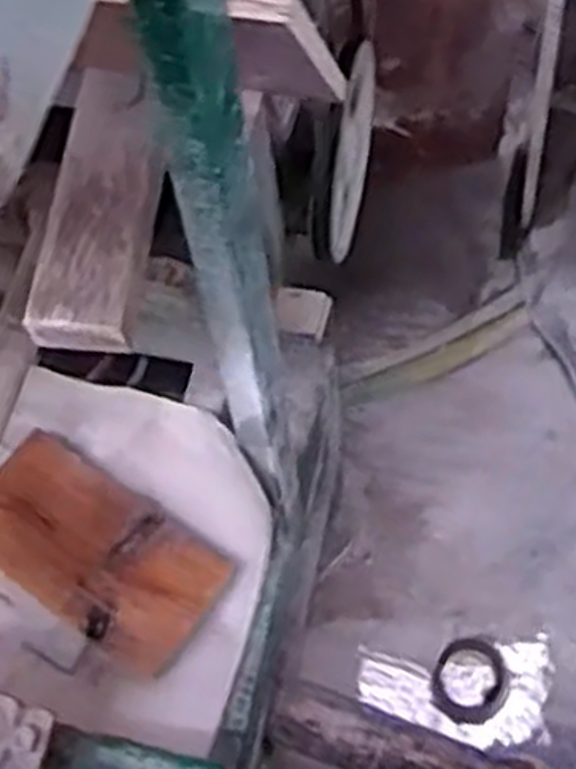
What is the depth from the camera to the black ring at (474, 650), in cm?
132.8
